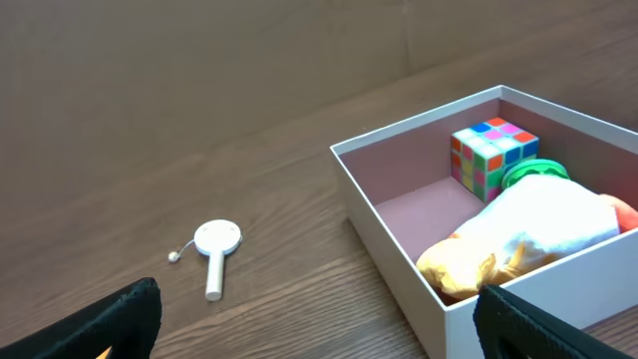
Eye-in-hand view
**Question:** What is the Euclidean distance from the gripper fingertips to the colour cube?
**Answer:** 10.9 in.

